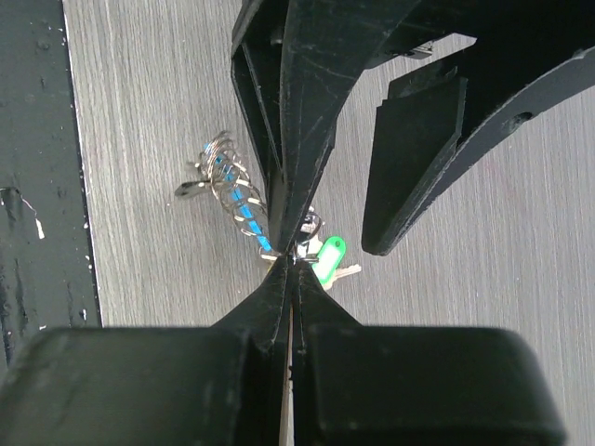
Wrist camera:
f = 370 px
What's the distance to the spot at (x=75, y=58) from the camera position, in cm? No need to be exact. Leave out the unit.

27

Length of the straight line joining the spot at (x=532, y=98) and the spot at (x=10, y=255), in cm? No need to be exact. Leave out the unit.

32

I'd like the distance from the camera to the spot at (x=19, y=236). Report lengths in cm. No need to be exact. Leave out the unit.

26

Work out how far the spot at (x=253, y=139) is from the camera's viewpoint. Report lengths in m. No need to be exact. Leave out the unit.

0.15

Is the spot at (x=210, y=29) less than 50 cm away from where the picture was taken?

yes

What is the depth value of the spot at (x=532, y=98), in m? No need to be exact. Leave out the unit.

0.10

